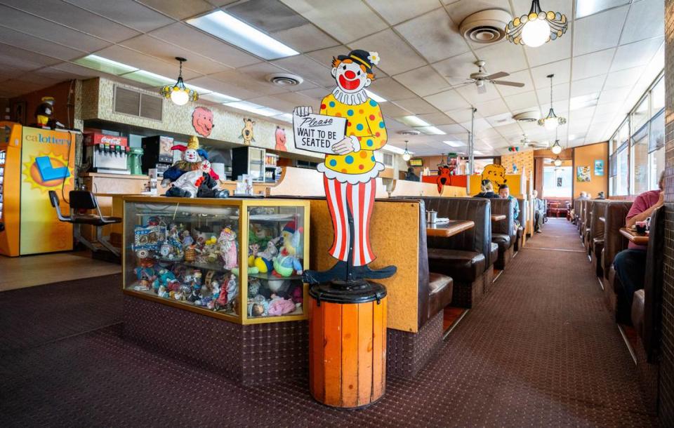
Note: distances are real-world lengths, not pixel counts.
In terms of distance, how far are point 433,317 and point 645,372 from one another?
107cm

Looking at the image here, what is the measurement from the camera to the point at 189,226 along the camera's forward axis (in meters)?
2.38

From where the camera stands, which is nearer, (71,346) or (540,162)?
(71,346)

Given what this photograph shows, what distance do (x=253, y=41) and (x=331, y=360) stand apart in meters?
4.28

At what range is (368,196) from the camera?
1.87 m

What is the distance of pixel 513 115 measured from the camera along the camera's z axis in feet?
30.1

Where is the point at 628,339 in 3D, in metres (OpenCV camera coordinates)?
(2.02, 0.87, 2.62)

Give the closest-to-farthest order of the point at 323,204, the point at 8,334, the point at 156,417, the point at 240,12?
the point at 156,417
the point at 323,204
the point at 8,334
the point at 240,12

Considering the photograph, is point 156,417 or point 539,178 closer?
point 156,417

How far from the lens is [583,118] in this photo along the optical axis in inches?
392

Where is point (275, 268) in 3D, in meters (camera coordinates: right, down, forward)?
(-0.34, 0.30, 2.09)

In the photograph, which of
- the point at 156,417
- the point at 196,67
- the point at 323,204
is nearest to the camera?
the point at 156,417

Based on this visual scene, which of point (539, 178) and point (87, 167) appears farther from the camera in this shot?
point (539, 178)

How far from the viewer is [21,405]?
5.75ft

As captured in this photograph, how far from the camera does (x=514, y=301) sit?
3.58 metres

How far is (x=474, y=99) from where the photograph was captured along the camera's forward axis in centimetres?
755

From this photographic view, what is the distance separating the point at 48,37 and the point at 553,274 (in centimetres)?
692

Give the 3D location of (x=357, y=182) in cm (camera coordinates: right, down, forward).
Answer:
(10, -16, 184)

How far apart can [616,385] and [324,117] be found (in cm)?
206

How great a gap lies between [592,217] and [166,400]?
206 inches

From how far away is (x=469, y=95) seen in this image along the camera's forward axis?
7.29 metres

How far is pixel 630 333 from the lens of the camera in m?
2.71

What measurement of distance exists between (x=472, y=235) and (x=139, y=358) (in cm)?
292
